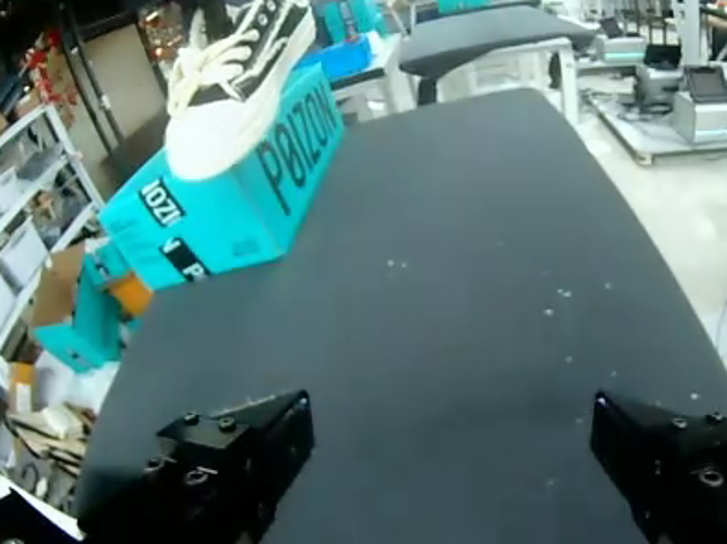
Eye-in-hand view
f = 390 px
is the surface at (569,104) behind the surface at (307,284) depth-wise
yes

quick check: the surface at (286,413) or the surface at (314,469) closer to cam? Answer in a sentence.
It's the surface at (286,413).

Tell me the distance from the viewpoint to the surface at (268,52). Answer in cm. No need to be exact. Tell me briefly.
About 31 cm from the camera.

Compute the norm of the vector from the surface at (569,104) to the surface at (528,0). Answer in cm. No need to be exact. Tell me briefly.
Just about 146 cm.

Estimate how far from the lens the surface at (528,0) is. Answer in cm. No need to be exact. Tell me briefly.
Roughly 199 cm from the viewpoint.

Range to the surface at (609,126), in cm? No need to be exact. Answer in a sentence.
That's 176 cm.

